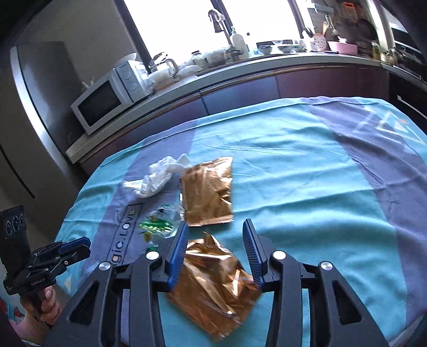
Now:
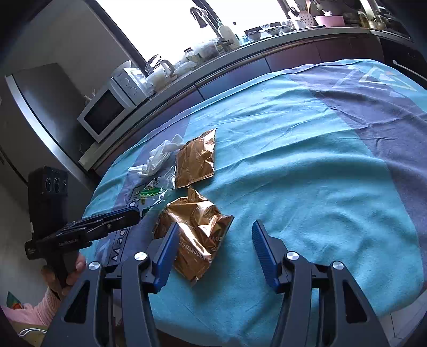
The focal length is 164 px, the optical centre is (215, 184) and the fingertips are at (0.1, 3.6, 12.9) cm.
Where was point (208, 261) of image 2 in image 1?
[234, 320]
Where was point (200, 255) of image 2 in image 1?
[223, 312]
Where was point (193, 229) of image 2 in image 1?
[215, 285]
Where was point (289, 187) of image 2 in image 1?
[314, 248]
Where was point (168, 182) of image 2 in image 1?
[175, 214]
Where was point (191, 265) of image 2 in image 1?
[213, 320]
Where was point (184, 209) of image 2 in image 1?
[204, 261]
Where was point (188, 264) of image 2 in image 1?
[209, 318]
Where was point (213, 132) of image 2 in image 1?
[228, 162]
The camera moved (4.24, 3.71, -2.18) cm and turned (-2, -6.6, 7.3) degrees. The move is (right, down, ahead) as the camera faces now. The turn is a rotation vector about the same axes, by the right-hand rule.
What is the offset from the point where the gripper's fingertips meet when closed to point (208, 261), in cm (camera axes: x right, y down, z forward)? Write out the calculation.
In image 1: (234, 320)
Lens distortion: too large to triangulate
Estimated depth ≈ 11.2 cm
Right of the camera ≈ -0.5 cm
Down from the camera ≈ 5.7 cm
From the fingertips = (right, down, depth) − fingertips = (-0.5, 5.7, 11.2) − (0.1, 3.6, 12.9) = (-0.6, 2.1, -1.7) cm
Between the fingers? maybe
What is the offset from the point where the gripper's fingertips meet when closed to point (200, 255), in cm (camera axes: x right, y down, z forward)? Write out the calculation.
In image 1: (223, 312)
Lens distortion: too large to triangulate
Estimated depth ≈ 11.7 cm
Right of the camera ≈ -1.2 cm
Down from the camera ≈ 5.4 cm
From the fingertips = (right, down, depth) − fingertips = (-1.2, 5.4, 11.7) − (0.1, 3.6, 12.9) = (-1.3, 1.8, -1.2) cm
Between the fingers? maybe
